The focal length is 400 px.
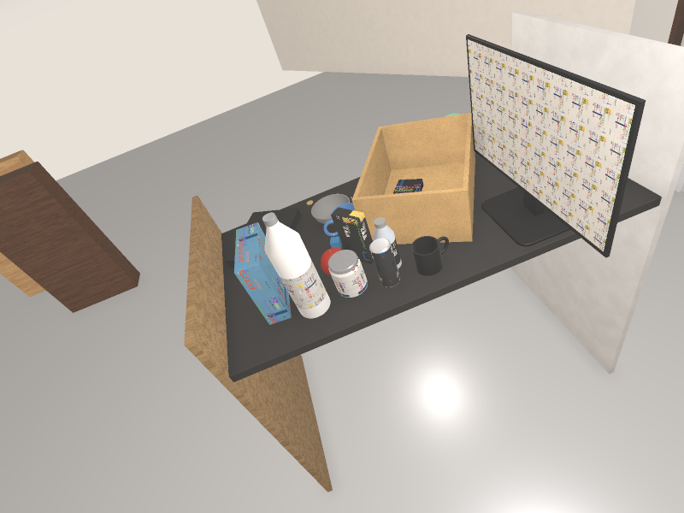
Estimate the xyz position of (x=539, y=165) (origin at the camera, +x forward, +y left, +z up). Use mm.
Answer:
(927, -464, 214)

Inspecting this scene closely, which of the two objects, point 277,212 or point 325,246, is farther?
point 277,212

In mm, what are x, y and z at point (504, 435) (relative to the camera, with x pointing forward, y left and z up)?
(1503, -616, -681)

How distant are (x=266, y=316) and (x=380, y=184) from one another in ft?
1.884

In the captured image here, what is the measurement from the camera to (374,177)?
1227 millimetres

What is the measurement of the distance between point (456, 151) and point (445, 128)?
91 mm

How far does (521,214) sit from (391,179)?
46.8cm

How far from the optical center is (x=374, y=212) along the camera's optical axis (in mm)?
1082

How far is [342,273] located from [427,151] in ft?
1.993

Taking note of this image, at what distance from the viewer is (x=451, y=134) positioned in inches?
50.29

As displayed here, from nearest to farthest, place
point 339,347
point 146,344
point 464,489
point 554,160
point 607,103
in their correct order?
point 607,103, point 554,160, point 464,489, point 339,347, point 146,344

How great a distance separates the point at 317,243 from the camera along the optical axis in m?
1.256

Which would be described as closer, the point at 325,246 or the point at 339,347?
the point at 325,246

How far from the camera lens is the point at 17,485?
1.967 m

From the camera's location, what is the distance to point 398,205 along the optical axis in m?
1.045

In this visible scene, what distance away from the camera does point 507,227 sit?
1058 millimetres

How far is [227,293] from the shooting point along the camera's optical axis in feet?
3.953

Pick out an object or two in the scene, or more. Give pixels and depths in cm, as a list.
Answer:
- mug (431, 260): 98.9 cm
- bottle (295, 268): 91.5 cm
- box (409, 185): 128.3 cm
